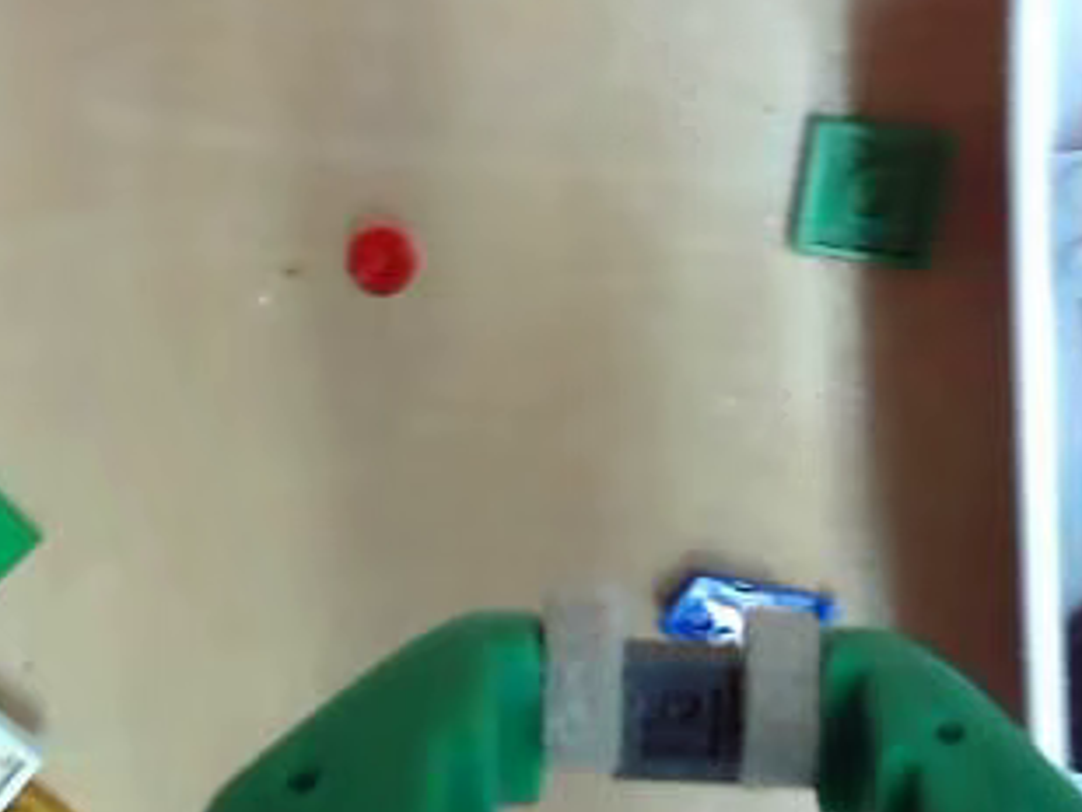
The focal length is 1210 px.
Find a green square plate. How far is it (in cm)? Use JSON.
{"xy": [863, 190], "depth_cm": 15.2}
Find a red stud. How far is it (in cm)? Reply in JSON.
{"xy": [379, 253], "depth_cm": 16.0}
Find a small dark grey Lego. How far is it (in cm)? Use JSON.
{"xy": [670, 719], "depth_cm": 10.7}
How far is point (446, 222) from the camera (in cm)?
15.9
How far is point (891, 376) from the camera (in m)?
0.156
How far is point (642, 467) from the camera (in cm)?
16.1
